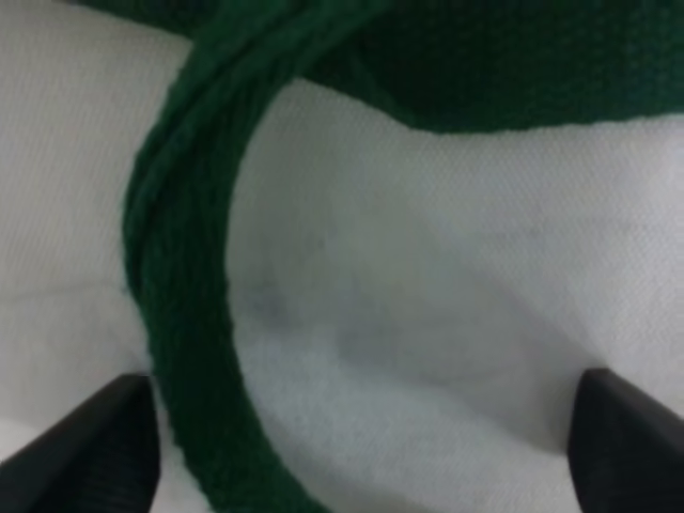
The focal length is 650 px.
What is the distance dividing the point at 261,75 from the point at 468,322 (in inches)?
2.19

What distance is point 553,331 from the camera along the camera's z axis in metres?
0.117

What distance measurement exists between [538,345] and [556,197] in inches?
1.10

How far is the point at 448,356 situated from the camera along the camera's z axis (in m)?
0.119

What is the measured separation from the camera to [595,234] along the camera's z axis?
0.361 ft

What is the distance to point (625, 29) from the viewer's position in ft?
0.298

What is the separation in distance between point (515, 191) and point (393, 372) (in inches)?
1.57

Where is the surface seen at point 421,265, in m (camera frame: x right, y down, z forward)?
(0.013, 0.001, 0.113)

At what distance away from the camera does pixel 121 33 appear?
3.92 inches

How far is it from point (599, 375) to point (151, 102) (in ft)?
0.292

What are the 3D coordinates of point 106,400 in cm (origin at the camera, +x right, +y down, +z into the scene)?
(-4.0, 2.3, 10.7)

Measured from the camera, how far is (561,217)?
0.109 metres

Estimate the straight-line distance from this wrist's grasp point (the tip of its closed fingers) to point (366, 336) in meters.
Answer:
0.017

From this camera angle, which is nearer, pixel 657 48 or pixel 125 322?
pixel 657 48

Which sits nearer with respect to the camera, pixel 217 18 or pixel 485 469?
pixel 217 18

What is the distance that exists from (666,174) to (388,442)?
0.069 m

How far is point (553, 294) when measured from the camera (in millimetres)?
114

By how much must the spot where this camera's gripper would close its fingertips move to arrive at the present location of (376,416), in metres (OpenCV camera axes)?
(0.002, 0.000, 0.001)

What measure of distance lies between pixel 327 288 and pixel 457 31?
48 millimetres

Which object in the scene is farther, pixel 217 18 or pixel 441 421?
pixel 441 421

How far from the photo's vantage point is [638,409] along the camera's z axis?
10.2cm

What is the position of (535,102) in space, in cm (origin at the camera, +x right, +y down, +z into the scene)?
(2.8, -2.3, 9.6)

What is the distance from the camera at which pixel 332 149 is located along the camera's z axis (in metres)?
0.105

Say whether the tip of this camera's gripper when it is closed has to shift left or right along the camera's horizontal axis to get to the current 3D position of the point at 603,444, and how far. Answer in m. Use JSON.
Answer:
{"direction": "right", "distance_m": 0.040}
